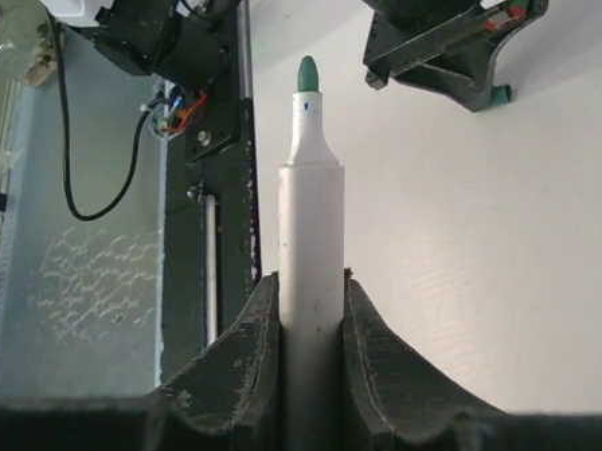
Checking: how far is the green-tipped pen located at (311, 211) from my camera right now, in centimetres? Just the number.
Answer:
10.4
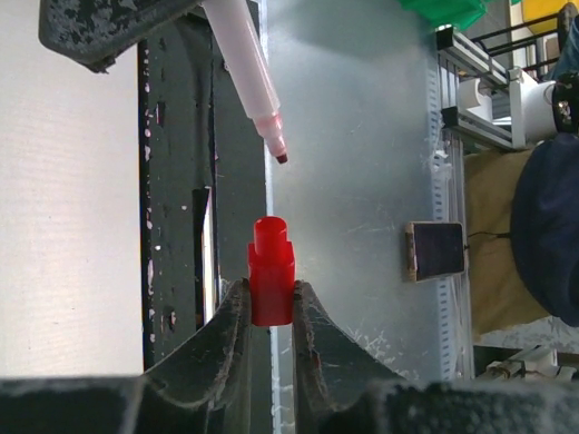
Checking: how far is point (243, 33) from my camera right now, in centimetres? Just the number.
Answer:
10.6
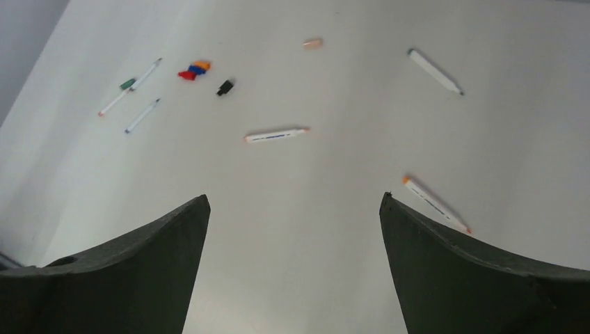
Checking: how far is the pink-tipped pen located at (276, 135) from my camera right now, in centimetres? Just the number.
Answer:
50.5
